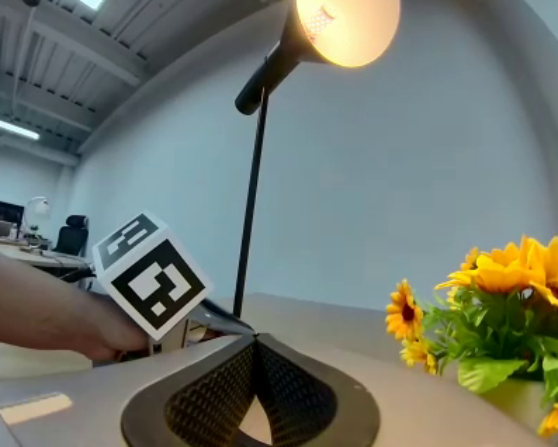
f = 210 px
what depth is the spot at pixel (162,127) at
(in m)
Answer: 1.692 meters
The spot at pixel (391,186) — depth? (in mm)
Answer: 819 millimeters
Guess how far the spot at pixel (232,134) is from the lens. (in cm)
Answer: 126.3 centimeters
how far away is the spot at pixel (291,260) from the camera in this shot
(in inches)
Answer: 37.0 inches
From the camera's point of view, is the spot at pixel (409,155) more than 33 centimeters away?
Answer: yes
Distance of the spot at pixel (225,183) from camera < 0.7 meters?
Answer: no
